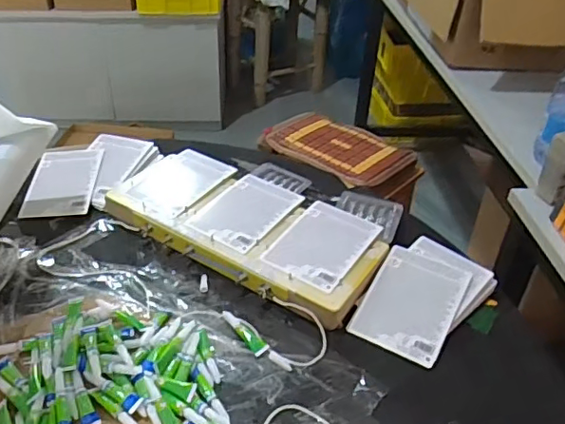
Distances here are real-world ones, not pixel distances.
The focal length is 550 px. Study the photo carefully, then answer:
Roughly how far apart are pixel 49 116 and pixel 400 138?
172.7 centimetres

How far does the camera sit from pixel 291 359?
0.684 metres

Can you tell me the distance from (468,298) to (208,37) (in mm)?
1942

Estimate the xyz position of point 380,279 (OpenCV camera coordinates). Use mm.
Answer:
(136, 95, 780)

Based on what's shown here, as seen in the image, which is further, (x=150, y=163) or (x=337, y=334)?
(x=150, y=163)

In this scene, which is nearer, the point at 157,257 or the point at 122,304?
the point at 122,304

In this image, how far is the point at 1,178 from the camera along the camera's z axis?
0.696m

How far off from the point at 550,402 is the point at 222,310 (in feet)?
1.342

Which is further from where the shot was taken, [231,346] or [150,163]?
[150,163]

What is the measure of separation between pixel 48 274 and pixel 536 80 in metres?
1.248

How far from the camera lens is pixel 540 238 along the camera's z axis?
924 mm

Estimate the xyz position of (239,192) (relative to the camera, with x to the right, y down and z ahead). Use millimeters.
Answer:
(-69, -31, 891)

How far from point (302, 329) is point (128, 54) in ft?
6.880

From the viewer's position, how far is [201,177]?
3.018ft

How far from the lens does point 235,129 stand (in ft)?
8.822

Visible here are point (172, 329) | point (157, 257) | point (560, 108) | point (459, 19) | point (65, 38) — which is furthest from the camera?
point (65, 38)

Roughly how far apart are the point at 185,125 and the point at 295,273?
201.0 centimetres

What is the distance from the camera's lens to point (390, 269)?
79.1 cm

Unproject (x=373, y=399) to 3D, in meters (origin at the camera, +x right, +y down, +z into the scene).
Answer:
(0.105, 0.218, 0.650)

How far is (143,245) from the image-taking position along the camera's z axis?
2.727 ft

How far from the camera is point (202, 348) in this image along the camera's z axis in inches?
26.56

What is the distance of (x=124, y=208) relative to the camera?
33.78 inches

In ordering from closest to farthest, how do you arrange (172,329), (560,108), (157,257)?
(172,329)
(157,257)
(560,108)
